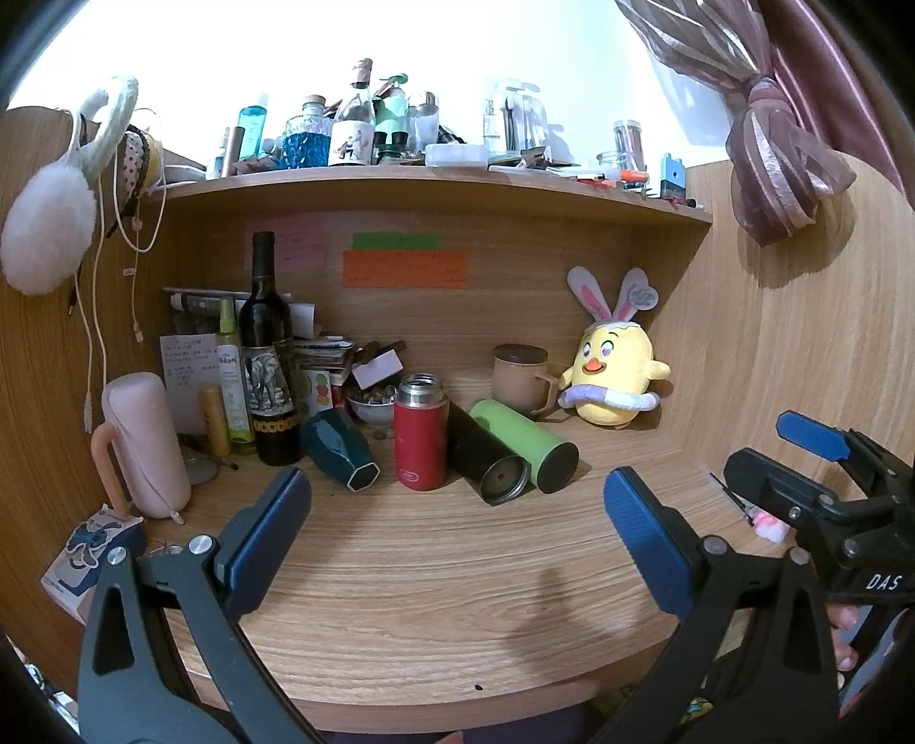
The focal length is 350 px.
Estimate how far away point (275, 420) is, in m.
0.396
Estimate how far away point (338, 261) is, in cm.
53.9
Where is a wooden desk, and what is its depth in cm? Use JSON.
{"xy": [434, 578], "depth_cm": 27.0}
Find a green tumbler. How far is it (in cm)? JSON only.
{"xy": [522, 445], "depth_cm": 40.8}
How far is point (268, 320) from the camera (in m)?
0.373
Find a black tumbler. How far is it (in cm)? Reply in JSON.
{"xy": [486, 462], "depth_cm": 36.3}
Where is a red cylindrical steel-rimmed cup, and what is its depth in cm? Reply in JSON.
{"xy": [420, 439], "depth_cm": 37.6}
